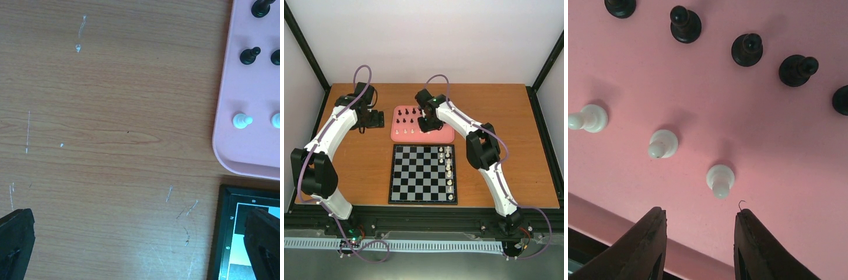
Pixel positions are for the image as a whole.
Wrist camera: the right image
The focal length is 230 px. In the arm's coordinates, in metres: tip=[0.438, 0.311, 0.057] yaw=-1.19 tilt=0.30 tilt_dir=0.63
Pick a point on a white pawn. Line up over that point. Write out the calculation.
White pawn: at (720, 178)
Where the gripper would land: (708, 187)
Gap right in the image ≈ 0.007 m
Gap up in the image ≈ 0.010 m
Image right, in the arm's axes = (cos(yaw), sin(yaw)) = (cos(-1.19), sin(-1.19)) = (0.372, -0.928)
Image up, in the arm's axes = (-sin(yaw), cos(yaw)) = (0.928, 0.372)
Move = gap right · image right + gap up · image up = 0.007 · (0.372, -0.928) + 0.010 · (0.928, 0.372) = (0.012, -0.003) m
New position = tip + move = (0.438, 0.311) + (0.012, -0.003) = (0.450, 0.308) m
Distance to move = √(0.012² + (-0.003)²) = 0.012 m
Lined up to begin with (within 0.02 m)? 0.012 < 0.02, so yes
